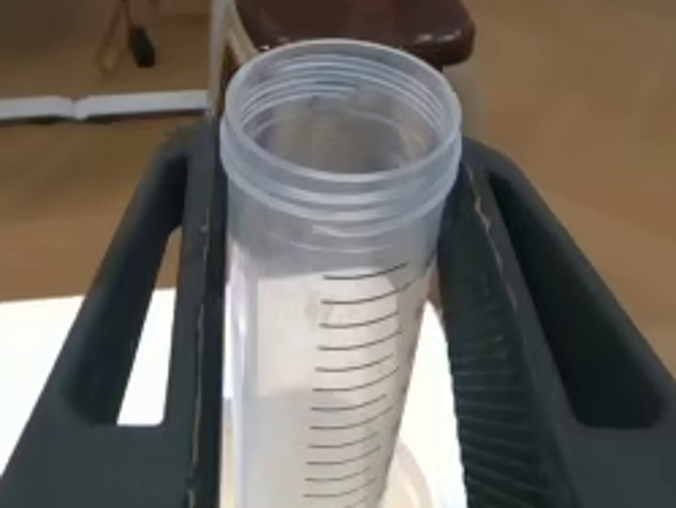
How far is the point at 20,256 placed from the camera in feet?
4.59

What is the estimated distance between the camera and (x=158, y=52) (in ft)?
6.14

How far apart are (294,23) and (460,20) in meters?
0.21

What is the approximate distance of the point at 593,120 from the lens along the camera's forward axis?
1.85 metres

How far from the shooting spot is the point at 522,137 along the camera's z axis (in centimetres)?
177.2

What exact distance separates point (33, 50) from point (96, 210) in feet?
1.81

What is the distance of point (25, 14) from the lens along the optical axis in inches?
75.84

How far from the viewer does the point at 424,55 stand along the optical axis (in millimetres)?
1084

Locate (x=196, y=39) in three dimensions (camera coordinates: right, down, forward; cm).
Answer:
(-31.7, -47.9, 192.6)

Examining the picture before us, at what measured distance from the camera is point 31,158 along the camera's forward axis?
157.2cm

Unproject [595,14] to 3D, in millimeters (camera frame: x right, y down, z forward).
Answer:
(623, -583, 2169)

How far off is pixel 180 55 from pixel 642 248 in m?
1.01

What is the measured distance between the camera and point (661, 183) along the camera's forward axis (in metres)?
1.72

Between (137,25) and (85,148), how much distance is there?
1.519ft
